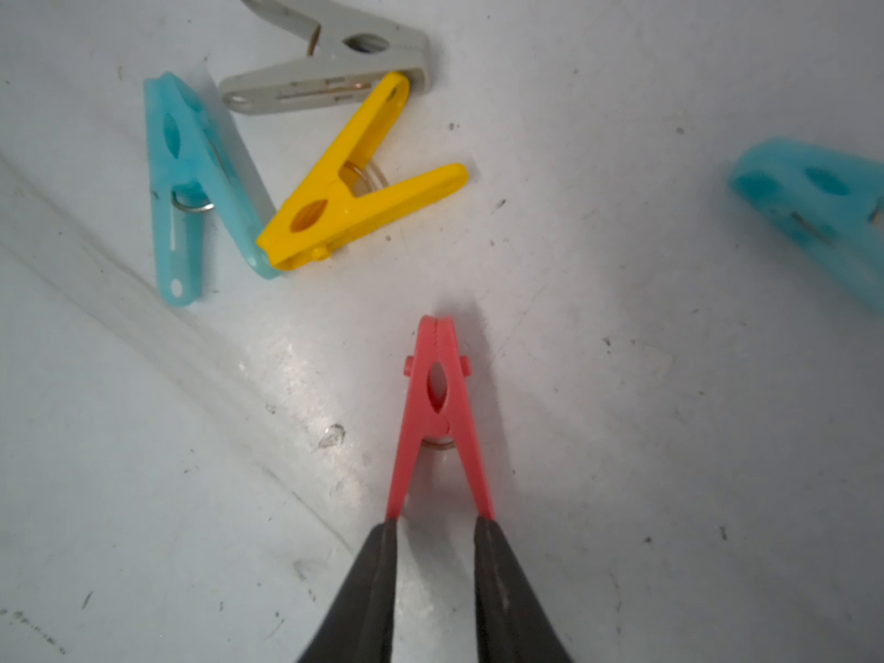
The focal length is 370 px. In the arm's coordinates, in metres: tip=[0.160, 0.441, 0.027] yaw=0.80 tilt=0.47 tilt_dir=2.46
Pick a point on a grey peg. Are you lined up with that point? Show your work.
Grey peg: at (332, 63)
Spot straight below the gripper: (442, 522)
Offset right in the picture ~ -0.031 m
Offset up in the picture ~ 0.116 m
Picture right, in the arm's axes = (cos(yaw), sin(yaw)) = (cos(0.80), sin(0.80)) = (0.697, 0.717)
Picture up, in the arm's axes = (-sin(yaw), cos(yaw)) = (-0.717, 0.697)
Move = offset right * picture right + offset up * picture up = -0.031 * (0.697, 0.717) + 0.116 * (-0.717, 0.697) = (-0.105, 0.059) m
New position = tip + move = (0.160, 0.441) + (-0.105, 0.059) = (0.055, 0.500) m
Length of the move = sqrt((-0.105)**2 + 0.059**2) = 0.120 m
Lined up (within 0.02 m)? 0.120 >= 0.02, so no
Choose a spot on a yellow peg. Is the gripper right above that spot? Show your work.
Yellow peg: at (335, 211)
Spot straight below the gripper: (442, 522)
Offset right in the picture ~ -0.029 m
Offset up in the picture ~ 0.079 m
Picture right, in the arm's axes = (cos(yaw), sin(yaw)) = (cos(0.80), sin(0.80)) = (0.697, 0.717)
Picture up, in the arm's axes = (-sin(yaw), cos(yaw)) = (-0.717, 0.697)
Move = offset right * picture right + offset up * picture up = -0.029 * (0.697, 0.717) + 0.079 * (-0.717, 0.697) = (-0.077, 0.034) m
New position = tip + move = (0.160, 0.441) + (-0.077, 0.034) = (0.083, 0.475) m
Length of the move = sqrt((-0.077)**2 + 0.034**2) = 0.084 m
Lined up (within 0.02 m)? 0.084 >= 0.02, so no
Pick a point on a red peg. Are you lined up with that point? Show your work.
Red peg: at (437, 413)
Spot straight below the gripper: (442, 522)
Offset right in the picture ~ -0.002 m
Offset up in the picture ~ 0.030 m
Picture right, in the arm's axes = (cos(yaw), sin(yaw)) = (cos(0.80), sin(0.80)) = (0.697, 0.717)
Picture up, in the arm's axes = (-sin(yaw), cos(yaw)) = (-0.717, 0.697)
Move = offset right * picture right + offset up * picture up = -0.002 * (0.697, 0.717) + 0.030 * (-0.717, 0.697) = (-0.023, 0.019) m
New position = tip + move = (0.160, 0.441) + (-0.023, 0.019) = (0.137, 0.460) m
Length of the move = sqrt((-0.023)**2 + 0.019**2) = 0.030 m
Lined up (within 0.02 m)? 0.030 >= 0.02, so no
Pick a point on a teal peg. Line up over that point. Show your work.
Teal peg: at (189, 189)
Spot straight below the gripper: (442, 522)
Offset right in the picture ~ -0.072 m
Offset up in the picture ~ 0.087 m
Picture right, in the arm's axes = (cos(yaw), sin(yaw)) = (cos(0.80), sin(0.80)) = (0.697, 0.717)
Picture up, in the arm's axes = (-sin(yaw), cos(yaw)) = (-0.717, 0.697)
Move = offset right * picture right + offset up * picture up = -0.072 * (0.697, 0.717) + 0.087 * (-0.717, 0.697) = (-0.113, 0.009) m
New position = tip + move = (0.160, 0.441) + (-0.113, 0.009) = (0.047, 0.450) m
Length of the move = sqrt((-0.113)**2 + 0.009**2) = 0.113 m
Already lined up (within 0.02 m)? 0.113 >= 0.02, so no
